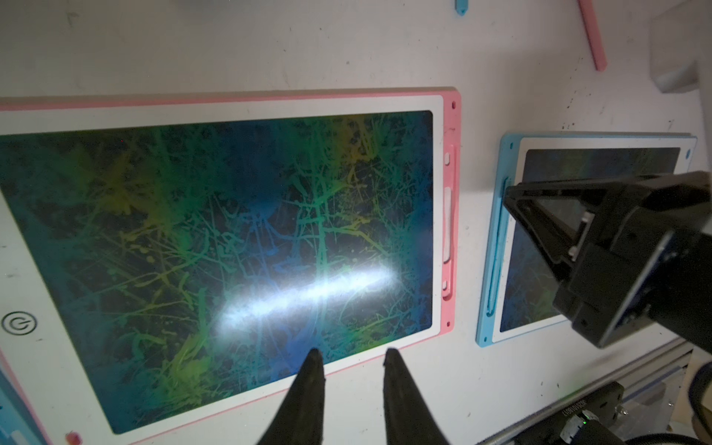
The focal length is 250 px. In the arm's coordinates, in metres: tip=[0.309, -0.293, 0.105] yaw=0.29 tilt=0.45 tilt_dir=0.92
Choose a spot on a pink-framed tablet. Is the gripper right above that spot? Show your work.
Pink-framed tablet: at (221, 234)
Going straight down, the gripper lands at: (309, 272)
Gap right in the image ~ -0.053 m
Gap up in the image ~ 0.030 m
Image right, in the arm's axes = (cos(yaw), sin(yaw)) = (cos(0.29), sin(0.29)) = (0.958, 0.286)
Image up, in the arm's axes = (-sin(yaw), cos(yaw)) = (-0.286, 0.958)
Move = gap right * image right + gap up * image up = -0.053 * (0.958, 0.286) + 0.030 * (-0.286, 0.958) = (-0.059, 0.014) m
Target = tip + move = (0.309, -0.293) + (-0.059, 0.014) = (0.250, -0.279) m
Length of the move = sqrt((-0.059)**2 + 0.014**2) = 0.061 m
Lined up (within 0.02 m)? 0.061 >= 0.02, so no
